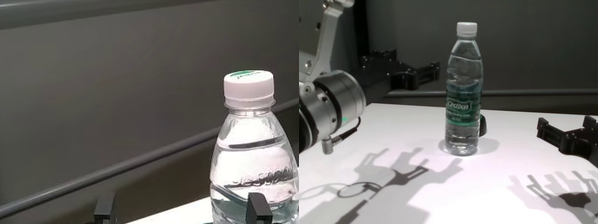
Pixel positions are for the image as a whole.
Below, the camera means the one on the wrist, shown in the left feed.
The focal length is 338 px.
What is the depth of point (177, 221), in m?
0.436
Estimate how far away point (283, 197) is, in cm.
20.0
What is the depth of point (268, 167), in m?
0.196
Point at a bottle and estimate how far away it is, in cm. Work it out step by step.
Location: (254, 172)
Edges: (210, 173), (297, 164)
Apparent size = sqrt((297 - 210)**2 + (173 - 164)**2) = 87 px
Real size ~ 5.5 cm
Depth = focal length * real size / apparent size = 338 * 5.5 / 87 = 21.4 cm
